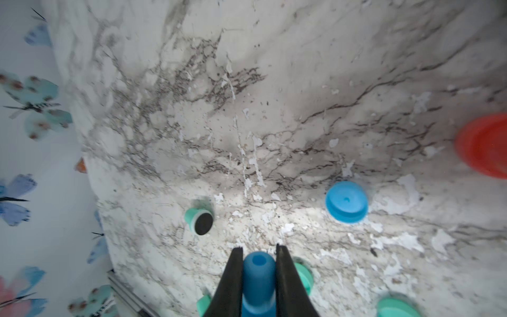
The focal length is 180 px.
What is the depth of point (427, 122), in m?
0.096
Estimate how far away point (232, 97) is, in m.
0.163
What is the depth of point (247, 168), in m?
0.169
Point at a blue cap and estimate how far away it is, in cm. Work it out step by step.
Location: (346, 197)
Endpoints: (346, 181), (346, 222)
Apparent size = 222 − 181 = 41 px
Real size ≈ 2.8 cm
Depth = focal length × real size / apparent size = 180 × 2.8 / 41 = 12.3 cm
